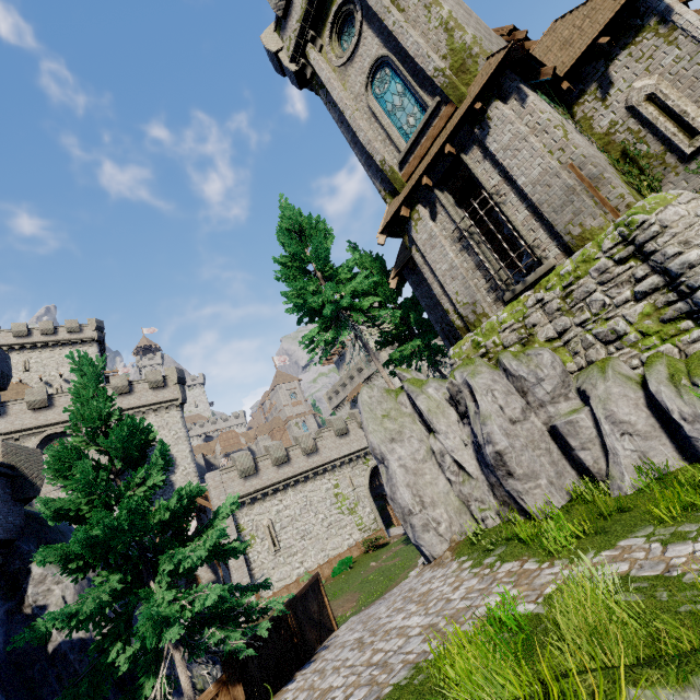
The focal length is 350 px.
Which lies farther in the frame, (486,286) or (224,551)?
(486,286)

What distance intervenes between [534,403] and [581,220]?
4.92 m

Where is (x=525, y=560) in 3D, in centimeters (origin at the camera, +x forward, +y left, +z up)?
(621, -311, -373)

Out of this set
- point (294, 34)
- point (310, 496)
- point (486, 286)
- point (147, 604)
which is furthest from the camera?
point (310, 496)

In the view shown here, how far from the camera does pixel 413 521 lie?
1018cm

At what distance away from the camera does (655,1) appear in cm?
975

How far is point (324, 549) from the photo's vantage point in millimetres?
29484

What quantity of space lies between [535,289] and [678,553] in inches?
296

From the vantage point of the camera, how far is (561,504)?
25.7 feet

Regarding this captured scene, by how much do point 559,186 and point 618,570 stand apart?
9.00 meters

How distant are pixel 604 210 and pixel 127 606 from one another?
1534 centimetres

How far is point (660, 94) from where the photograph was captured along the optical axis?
32.3 feet

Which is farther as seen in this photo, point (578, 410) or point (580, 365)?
point (580, 365)

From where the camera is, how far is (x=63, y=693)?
23.9 ft

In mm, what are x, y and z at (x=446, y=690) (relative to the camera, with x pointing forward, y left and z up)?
(3830, -1059, -3728)

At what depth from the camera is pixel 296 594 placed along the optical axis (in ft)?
37.4

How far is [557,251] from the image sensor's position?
9867 mm

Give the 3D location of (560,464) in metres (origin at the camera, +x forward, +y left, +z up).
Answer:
(8.34, -5.01, -2.72)

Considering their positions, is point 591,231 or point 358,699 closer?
point 358,699

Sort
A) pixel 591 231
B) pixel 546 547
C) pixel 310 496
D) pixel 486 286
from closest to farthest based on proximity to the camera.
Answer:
pixel 546 547 → pixel 591 231 → pixel 486 286 → pixel 310 496

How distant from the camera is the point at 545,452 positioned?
8.45 meters

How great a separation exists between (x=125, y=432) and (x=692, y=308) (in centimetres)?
1373

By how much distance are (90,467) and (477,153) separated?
1424 centimetres
